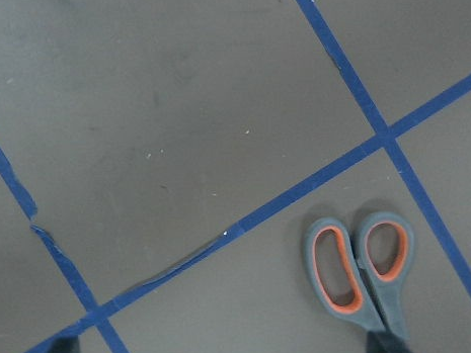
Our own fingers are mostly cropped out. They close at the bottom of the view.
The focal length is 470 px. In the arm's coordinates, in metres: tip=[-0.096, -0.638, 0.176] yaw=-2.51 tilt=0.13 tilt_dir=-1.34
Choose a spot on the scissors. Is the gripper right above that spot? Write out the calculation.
Scissors: pixel (373, 306)
Spot straight below the gripper: (192, 262)
Offset right in the picture ≈ 0.126 m
Offset up in the picture ≈ -0.035 m
Picture right, in the arm's axes = (cos(yaw), sin(yaw)) = (cos(-2.51), sin(-2.51)) = (-0.807, -0.590)
Picture up, in the arm's axes = (-sin(yaw), cos(yaw)) = (0.590, -0.807)
Move = offset right * picture right + offset up * picture up = 0.126 * (-0.807, -0.590) + (-0.035) * (0.590, -0.807) = (-0.122, -0.046) m
Goal = tip + move = (-0.096, -0.638) + (-0.122, -0.046) = (-0.218, -0.684) m
Distance to move = sqrt((-0.122)^2 + (-0.046)^2) = 0.130 m
Lined up (within 0.02 m)? 0.130 >= 0.02, so no
